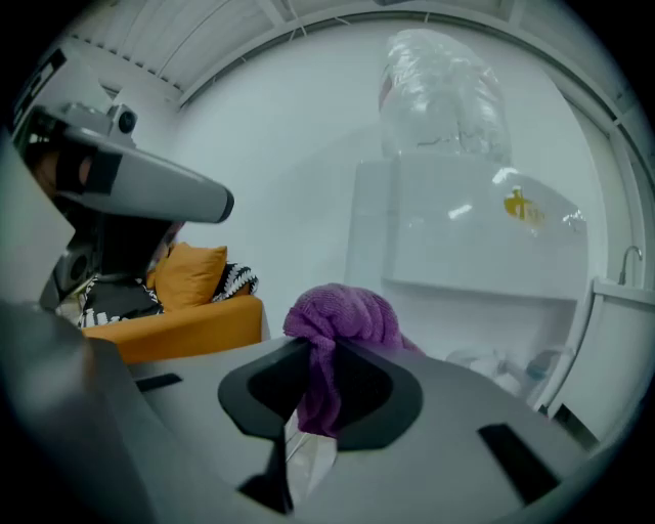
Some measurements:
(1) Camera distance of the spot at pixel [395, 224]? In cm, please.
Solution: Looks like 41.8 cm.
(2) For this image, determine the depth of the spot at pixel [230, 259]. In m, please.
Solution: 0.665 m or so.
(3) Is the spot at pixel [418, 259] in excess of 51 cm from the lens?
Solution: no
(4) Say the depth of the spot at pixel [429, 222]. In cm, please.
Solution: Depth: 37.7 cm.
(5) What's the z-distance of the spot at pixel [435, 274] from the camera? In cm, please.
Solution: Maybe 36.9 cm.
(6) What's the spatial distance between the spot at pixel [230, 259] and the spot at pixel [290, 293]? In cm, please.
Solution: About 36.0 cm apart.
